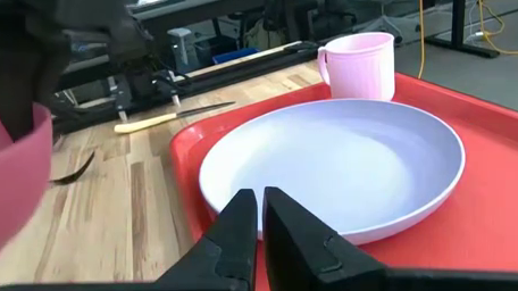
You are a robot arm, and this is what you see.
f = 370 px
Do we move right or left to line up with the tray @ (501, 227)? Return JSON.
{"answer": "right"}

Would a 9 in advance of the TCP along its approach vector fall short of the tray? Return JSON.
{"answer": false}

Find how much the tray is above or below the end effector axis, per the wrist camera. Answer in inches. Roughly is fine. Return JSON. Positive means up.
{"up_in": -4}

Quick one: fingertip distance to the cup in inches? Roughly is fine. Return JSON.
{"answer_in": 16}

